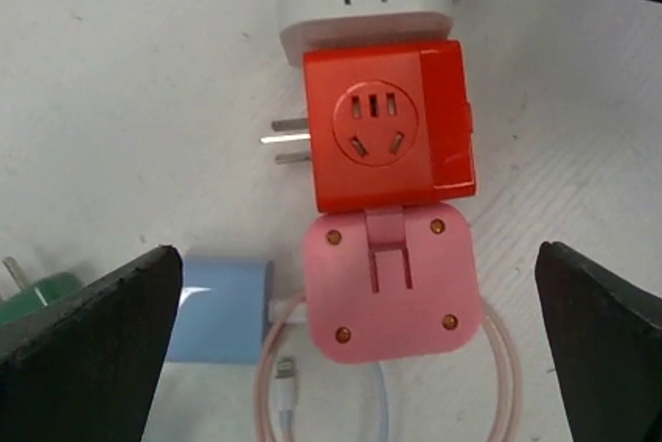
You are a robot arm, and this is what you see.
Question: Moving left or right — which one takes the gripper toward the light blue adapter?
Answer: left

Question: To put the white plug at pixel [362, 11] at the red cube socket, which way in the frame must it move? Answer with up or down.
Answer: down

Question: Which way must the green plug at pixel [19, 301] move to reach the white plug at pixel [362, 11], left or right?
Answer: right

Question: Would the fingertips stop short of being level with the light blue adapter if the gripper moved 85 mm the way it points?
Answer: No.

